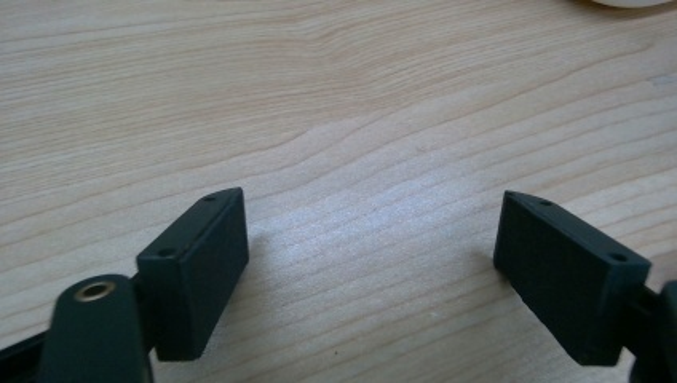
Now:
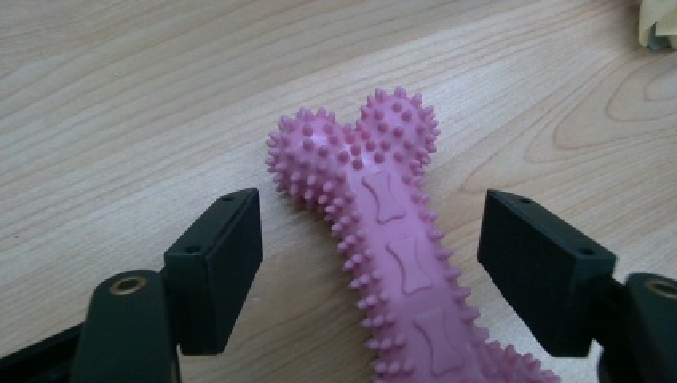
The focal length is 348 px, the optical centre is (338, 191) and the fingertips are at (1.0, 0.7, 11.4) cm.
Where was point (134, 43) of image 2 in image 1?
[432, 114]
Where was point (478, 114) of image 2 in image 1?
out of view
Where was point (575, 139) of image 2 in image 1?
out of view
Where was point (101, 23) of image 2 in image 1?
[390, 87]
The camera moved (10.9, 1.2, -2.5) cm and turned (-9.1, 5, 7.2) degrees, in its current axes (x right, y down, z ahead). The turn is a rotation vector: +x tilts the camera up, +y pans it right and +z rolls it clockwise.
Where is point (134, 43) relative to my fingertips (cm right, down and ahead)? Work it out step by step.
In image 1: (432, 114)
Lens distortion: small
With the camera's turn undone = (432, 114) rotated by (9.1, -5, -7.2) degrees = (390, 46)
Shift in x = 390 - 134 = 256 px
Pixels from centre = 390 - 338 = 52 px
Depth = (focal length * move right - pixels from centre * move ahead) / shift = (348 * 10.9 - 52 * (-2.5)) / 256 = (3793.2 - (-130)) / 256 = 3923.2 / 256 = 15.3 cm
Right of the camera ≈ -9.1 cm
Down from the camera ≈ -6.6 cm
Offset = (right, down, depth) - fingertips = (-9.1, -6.6, 15.3) - (1.0, 0.7, 11.4) = (-10.1, -7.3, 3.9) cm
Between the fingers? no
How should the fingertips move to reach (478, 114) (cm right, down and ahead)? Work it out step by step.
In image 1: out of view, so can't triangulate
Estimated depth ≈ 14.4 cm
Right of the camera = (x - centre x) * depth / focal length = (478 - 338) * 14.4 / 348 = 5.8 cm
Down from the camera = (y - centre y) * depth / focal length = (114 - 191) * 14.4 / 348 = -3.2 cm
Offset = (right, down, depth) - fingertips = (5.8, -3.2, 14.4) - (1.0, 0.7, 11.4) = (4.8, -3.9, 3.0) cm
Between the fingers? no
